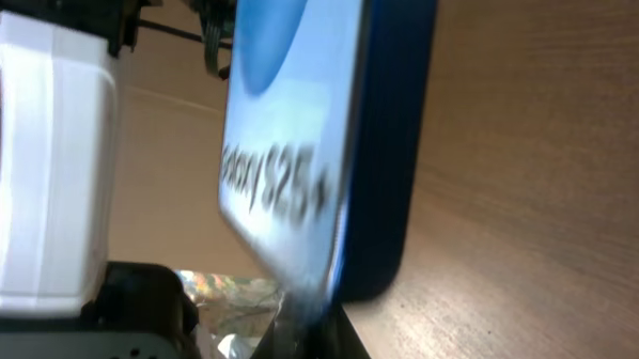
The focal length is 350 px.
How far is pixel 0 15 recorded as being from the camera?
170mm

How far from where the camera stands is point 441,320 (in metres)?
0.399

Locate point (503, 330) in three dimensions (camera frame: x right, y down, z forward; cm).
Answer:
(17.6, 14.5, 32.9)

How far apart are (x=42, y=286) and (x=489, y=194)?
1.298 feet

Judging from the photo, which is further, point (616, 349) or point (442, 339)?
point (442, 339)

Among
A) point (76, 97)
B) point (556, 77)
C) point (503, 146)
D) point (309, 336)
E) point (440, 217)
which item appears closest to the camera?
point (309, 336)

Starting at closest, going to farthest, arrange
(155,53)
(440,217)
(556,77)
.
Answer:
(556,77) → (440,217) → (155,53)

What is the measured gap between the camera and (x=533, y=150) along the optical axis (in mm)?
340

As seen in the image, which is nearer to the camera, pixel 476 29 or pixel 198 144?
pixel 476 29

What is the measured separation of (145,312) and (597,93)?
1.333 ft

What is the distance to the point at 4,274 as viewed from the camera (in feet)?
0.662

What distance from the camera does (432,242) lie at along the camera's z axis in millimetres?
439

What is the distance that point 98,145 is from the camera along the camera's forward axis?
0.205 meters

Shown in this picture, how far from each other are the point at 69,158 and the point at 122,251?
0.672 metres

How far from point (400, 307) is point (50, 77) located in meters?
0.445

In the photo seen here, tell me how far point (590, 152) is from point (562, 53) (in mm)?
106

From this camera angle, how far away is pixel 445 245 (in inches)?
16.51

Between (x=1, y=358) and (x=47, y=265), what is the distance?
0.197 ft

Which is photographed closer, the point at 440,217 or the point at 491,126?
the point at 491,126

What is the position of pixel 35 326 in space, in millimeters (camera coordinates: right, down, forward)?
(-175, 91, 211)

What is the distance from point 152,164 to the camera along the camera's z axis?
2.489 ft

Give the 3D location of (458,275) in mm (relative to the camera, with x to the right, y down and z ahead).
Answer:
(157, 108, 390)

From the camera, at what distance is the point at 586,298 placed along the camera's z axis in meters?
0.273
